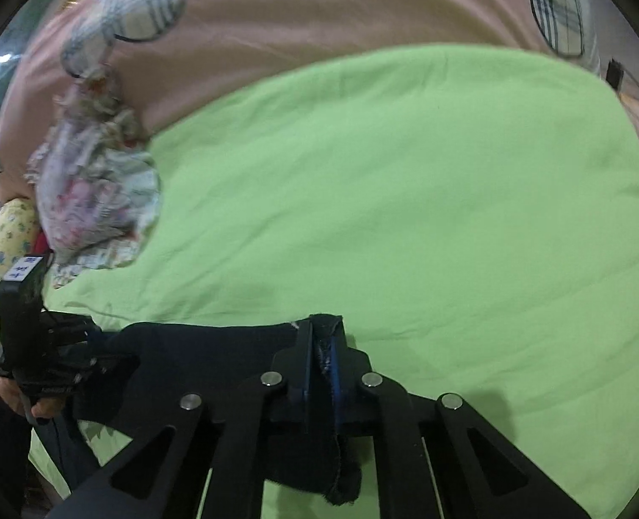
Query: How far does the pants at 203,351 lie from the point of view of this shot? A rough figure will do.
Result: approximately 165 millimeters
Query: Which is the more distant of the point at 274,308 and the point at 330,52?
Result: the point at 330,52
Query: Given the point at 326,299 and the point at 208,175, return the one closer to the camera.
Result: the point at 326,299
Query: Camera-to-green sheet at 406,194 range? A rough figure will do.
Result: approximately 155 millimeters
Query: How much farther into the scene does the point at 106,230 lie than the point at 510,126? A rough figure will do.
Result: approximately 132 millimeters
